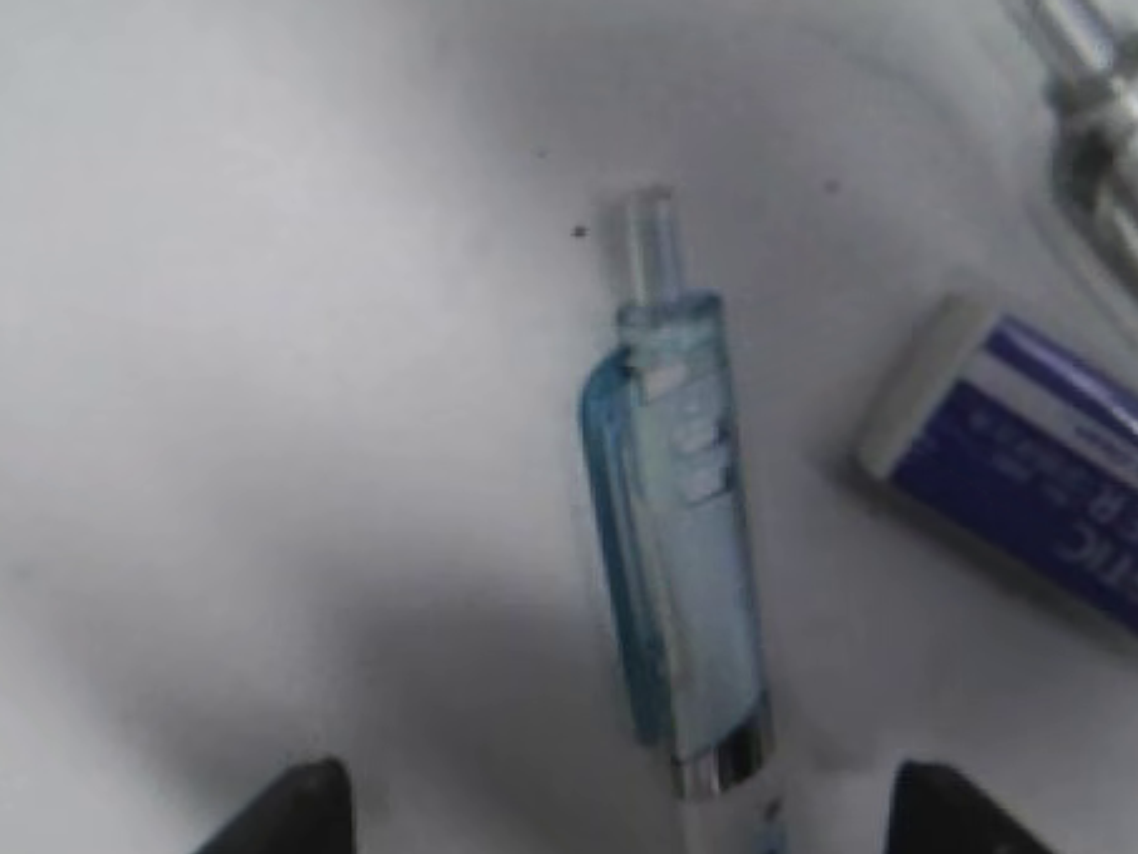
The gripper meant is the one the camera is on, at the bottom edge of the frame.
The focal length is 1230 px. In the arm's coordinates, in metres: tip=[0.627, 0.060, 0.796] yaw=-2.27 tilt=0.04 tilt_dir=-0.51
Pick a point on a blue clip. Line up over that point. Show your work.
Blue clip: at (619, 523)
Where the gripper would land: (614, 738)
Gap right in the picture: about 0.000 m
Gap up in the picture: about 0.028 m
Picture right, in the arm's axes = (cos(yaw), sin(yaw)) = (cos(-2.27), sin(-2.27)) = (-0.644, -0.765)
Picture up, in the arm's axes = (-sin(yaw), cos(yaw)) = (0.765, -0.644)
Move = gap right * picture right + gap up * picture up = 0.000 * (-0.644, -0.765) + 0.028 * (0.765, -0.644) = (0.021, -0.018) m
Target = tip + move = (0.627, 0.060) + (0.021, -0.018) = (0.648, 0.042) m
Length of the move = sqrt(0.021^2 + (-0.018)^2) = 0.028 m
Lined up before the move (within 0.02 m)? 0.028 >= 0.02, so no
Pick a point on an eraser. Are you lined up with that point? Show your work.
Eraser: at (1104, 493)
Where the gripper would land: (614, 738)
Gap right in the picture: about 0.049 m
Gap up in the picture: about 0.032 m
Picture right, in the arm's axes = (cos(yaw), sin(yaw)) = (cos(-2.27), sin(-2.27)) = (-0.644, -0.765)
Picture up, in the arm's axes = (-sin(yaw), cos(yaw)) = (0.765, -0.644)
Move = gap right * picture right + gap up * picture up = 0.049 * (-0.644, -0.765) + 0.032 * (0.765, -0.644) = (-0.007, -0.058) m
Target = tip + move = (0.627, 0.060) + (-0.007, -0.058) = (0.620, 0.002) m
Length of the move = sqrt((-0.007)^2 + (-0.058)^2) = 0.058 m
Lined up (within 0.02 m)? 0.058 >= 0.02, so no
